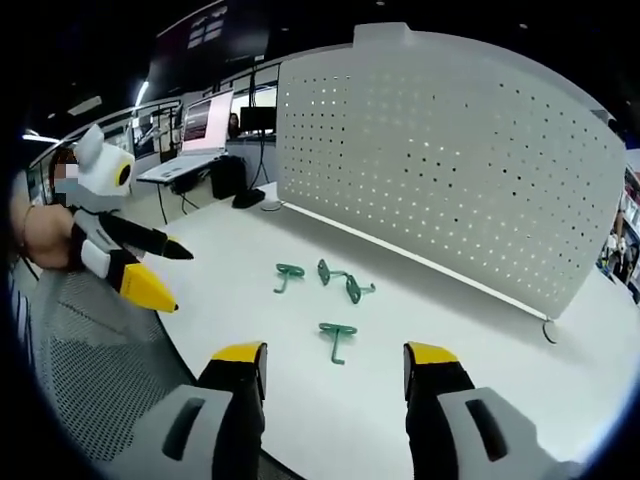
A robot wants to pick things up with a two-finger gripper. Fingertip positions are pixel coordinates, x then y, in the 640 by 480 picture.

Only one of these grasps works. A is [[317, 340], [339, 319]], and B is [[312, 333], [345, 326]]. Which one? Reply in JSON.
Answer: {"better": "A", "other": "slips"}

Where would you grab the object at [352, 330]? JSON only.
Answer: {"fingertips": [[309, 328], [365, 336]]}

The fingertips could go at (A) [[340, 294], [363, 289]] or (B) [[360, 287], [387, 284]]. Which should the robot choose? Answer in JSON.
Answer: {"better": "A", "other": "misses"}

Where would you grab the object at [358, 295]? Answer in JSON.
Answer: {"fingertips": [[338, 273], [367, 313]]}

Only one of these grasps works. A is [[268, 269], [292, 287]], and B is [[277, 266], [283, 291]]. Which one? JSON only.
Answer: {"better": "B", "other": "slips"}

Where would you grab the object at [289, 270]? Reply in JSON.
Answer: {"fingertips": [[268, 286], [306, 265]]}

